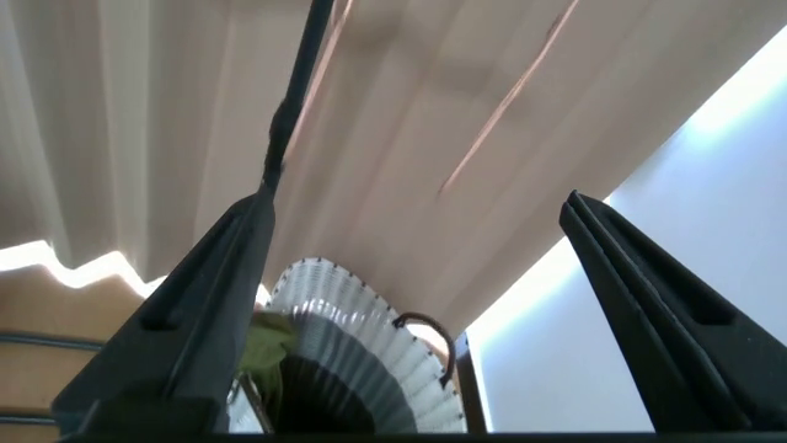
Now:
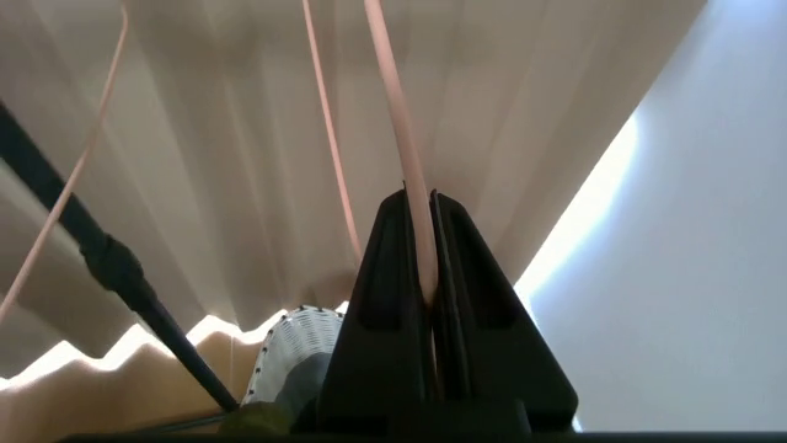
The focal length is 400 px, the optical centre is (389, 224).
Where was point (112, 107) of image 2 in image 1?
[253, 38]
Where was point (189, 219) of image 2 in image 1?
[241, 158]
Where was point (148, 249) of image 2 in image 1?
[191, 171]
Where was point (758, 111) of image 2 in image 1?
[696, 208]
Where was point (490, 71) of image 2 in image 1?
[519, 129]
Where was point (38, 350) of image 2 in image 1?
[19, 236]
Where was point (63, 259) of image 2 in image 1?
[114, 150]
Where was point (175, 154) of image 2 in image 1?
[269, 95]
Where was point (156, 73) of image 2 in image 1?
[300, 27]
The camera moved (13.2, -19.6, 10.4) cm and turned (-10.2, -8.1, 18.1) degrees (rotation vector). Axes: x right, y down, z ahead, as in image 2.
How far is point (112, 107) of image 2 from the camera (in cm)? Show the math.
In image 1: (253, 38)
Lens distortion: small
With the camera's turn undone = (253, 38) rotated by (10.2, 8.1, -18.1) degrees = (240, 3)
Parallax in x = 240 − 112 = 128 px
Pixels from centre = 240 − 389 = -149 px
Depth = (focal length × move right − pixels from centre × move ahead) / parallax = (400 × 13.2 − (-149) × 10.4) / 128 = (5280 − (-1549.6)) / 128 = 6829.6 / 128 = 53.4 cm
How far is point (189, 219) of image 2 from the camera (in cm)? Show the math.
In image 1: (241, 158)
Lens distortion: small
With the camera's turn undone = (241, 158) rotated by (10.2, 8.1, -18.1) degrees = (274, 129)
Parallax in y = 129 − 219 = -90 px
Pixels from centre = 129 − 224 = -95 px
Depth = (focal length × move down − pixels from centre × move ahead) / parallax = (400 × (-19.6) − (-95) × 10.4) / (-90) = (-7840 − (-988)) / (-90) = -6852 / (-90) = 76.1 cm
